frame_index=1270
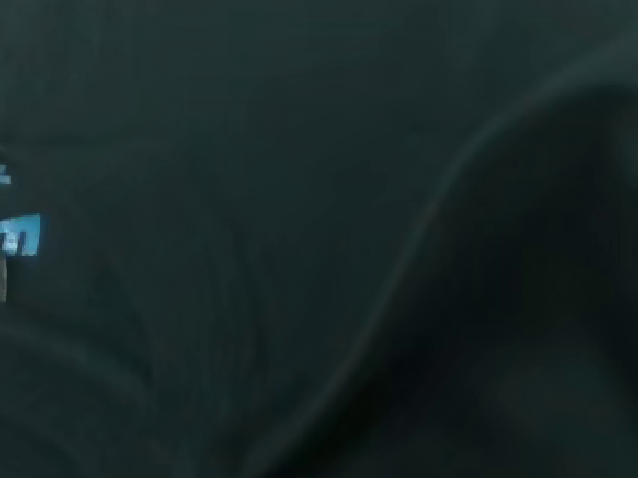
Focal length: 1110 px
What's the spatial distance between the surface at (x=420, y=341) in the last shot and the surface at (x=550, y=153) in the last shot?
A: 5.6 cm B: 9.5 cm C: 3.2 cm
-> A
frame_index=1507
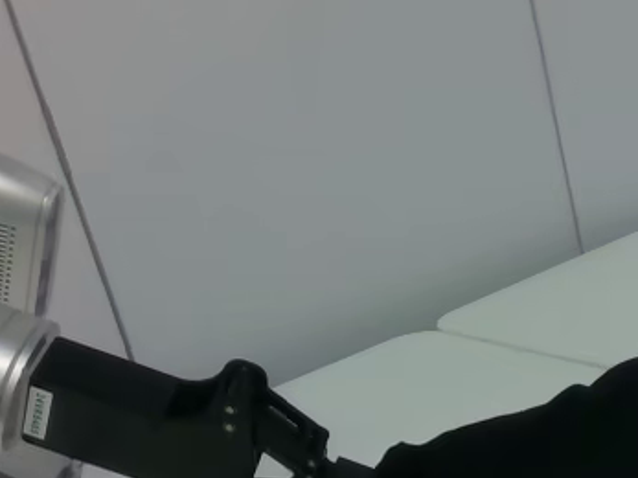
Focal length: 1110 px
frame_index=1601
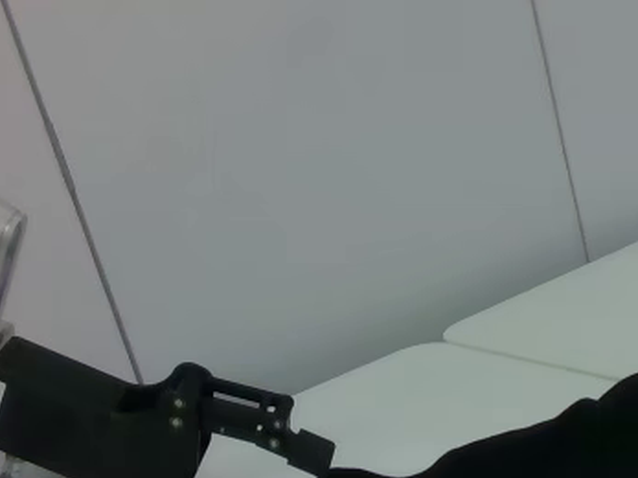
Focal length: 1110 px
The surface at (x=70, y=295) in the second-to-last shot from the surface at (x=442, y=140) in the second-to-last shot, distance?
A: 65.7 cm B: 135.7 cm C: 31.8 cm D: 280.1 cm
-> C
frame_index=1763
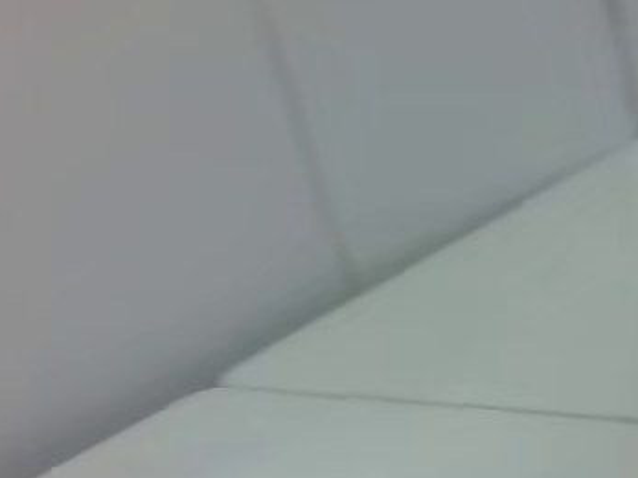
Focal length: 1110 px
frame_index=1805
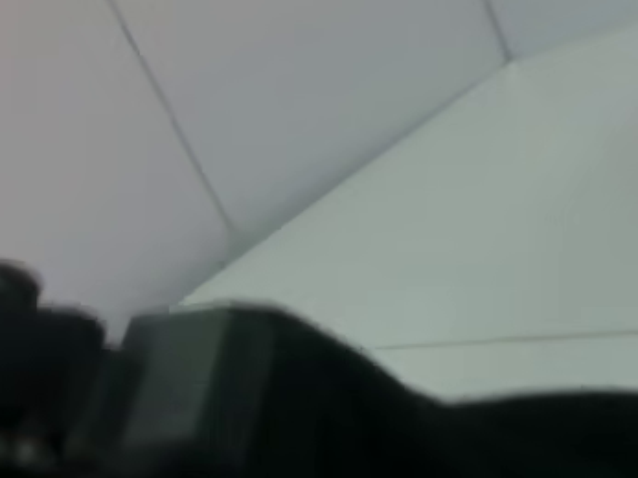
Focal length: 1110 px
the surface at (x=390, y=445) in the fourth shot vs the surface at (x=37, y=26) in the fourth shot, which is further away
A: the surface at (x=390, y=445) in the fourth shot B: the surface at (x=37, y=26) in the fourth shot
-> B
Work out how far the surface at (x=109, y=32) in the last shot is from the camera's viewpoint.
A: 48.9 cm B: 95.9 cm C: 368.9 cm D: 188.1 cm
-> B
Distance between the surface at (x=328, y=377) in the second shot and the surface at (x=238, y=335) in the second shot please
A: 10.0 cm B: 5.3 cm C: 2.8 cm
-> A
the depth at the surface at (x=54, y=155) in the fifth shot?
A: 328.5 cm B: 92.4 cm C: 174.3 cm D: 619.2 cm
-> B
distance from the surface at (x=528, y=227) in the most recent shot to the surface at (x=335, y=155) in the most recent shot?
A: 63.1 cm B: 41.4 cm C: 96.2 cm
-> B
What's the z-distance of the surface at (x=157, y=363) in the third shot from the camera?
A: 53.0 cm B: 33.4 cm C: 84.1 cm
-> C
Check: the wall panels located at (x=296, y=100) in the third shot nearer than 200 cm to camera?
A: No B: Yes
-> B
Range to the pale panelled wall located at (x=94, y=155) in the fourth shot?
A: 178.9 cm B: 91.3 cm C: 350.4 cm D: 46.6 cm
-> B
